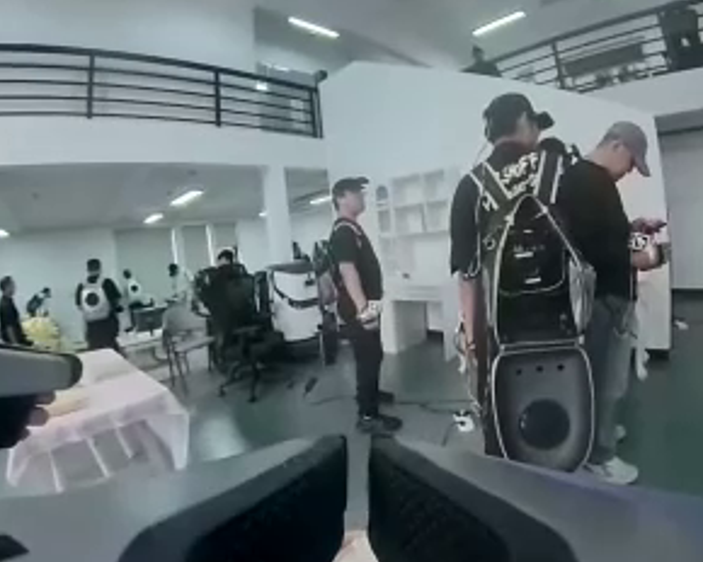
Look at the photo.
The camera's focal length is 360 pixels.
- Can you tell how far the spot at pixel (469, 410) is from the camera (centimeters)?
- 246.2 centimeters
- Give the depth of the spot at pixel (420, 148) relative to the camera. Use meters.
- 3.655 meters
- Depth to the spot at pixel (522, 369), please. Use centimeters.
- 116.3 centimeters
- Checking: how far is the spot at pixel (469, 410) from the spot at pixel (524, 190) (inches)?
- 73.0 inches
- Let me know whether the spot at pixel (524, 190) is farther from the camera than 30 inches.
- Yes
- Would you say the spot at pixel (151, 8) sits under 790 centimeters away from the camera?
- Yes
